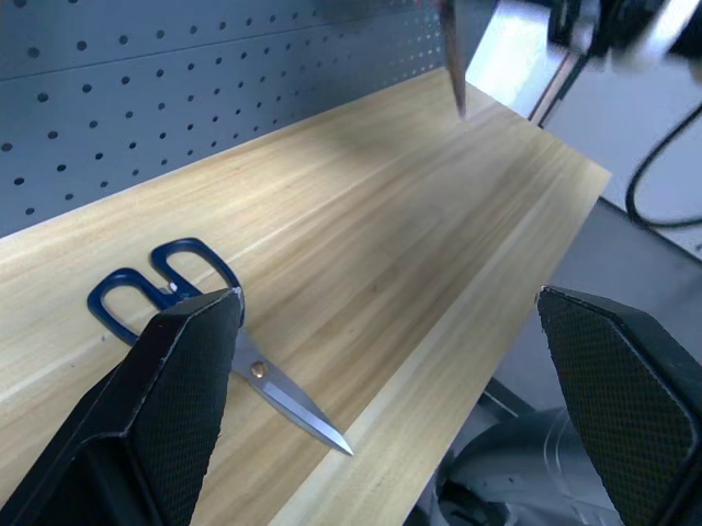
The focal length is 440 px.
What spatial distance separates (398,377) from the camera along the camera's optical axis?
0.28 m

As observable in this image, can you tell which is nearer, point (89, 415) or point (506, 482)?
point (89, 415)

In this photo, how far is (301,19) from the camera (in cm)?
36.2

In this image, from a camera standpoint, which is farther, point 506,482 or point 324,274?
point 506,482

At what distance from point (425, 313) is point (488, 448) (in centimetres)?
25.1

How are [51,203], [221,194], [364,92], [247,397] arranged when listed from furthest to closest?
[364,92]
[221,194]
[51,203]
[247,397]

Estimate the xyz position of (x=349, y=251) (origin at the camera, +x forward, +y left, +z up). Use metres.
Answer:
(0.338, 0.000, 0.009)

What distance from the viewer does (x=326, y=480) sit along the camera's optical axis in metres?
0.22

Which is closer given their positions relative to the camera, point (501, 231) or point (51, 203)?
point (51, 203)

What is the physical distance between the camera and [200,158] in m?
0.36

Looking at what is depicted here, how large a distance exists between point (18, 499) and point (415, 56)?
605 mm

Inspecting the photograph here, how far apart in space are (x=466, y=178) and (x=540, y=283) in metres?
0.14

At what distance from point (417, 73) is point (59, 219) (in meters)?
0.47

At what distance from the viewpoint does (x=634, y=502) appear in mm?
67

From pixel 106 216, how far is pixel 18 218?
5.0 cm

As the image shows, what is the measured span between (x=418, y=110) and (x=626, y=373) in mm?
495

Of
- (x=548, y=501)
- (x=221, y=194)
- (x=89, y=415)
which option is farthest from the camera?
(x=548, y=501)

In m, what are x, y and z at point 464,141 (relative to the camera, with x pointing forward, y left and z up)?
(0.503, -0.134, 0.142)

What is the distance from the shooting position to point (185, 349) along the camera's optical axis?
0.240 ft

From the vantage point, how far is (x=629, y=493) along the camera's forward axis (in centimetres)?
6.8

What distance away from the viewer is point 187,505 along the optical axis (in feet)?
0.23

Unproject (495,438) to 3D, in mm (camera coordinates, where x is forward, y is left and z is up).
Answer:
(473, -161, -194)

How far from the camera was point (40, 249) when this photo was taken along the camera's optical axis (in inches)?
10.70
